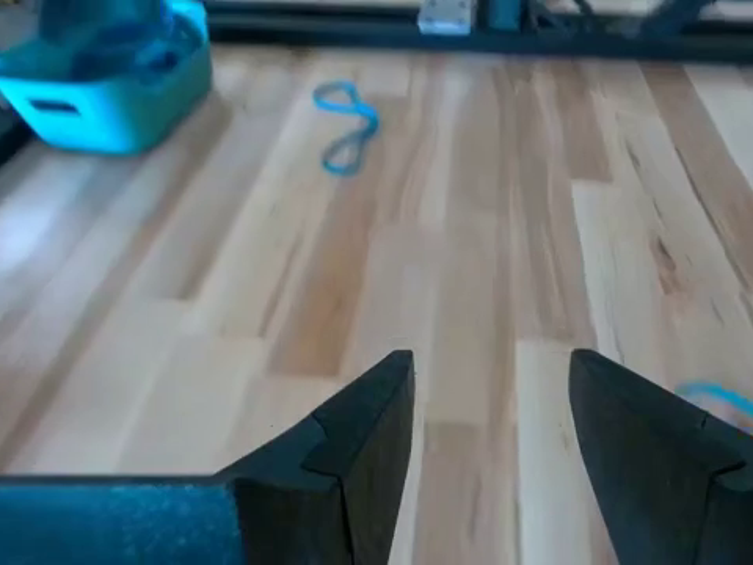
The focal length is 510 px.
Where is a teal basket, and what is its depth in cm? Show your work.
Location: (115, 115)
Edges: (19, 114), (211, 62)
Size in the image = sqrt((211 - 19)^2 + (114 - 62)^2) = 199 px
Physical size: about 14.2 cm
Distance from the camera = focal length * physical size / size in the image = 510 * 14.2 / 199 = 36.4 cm
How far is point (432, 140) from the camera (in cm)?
39.6
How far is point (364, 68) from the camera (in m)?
0.476
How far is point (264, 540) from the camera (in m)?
0.038
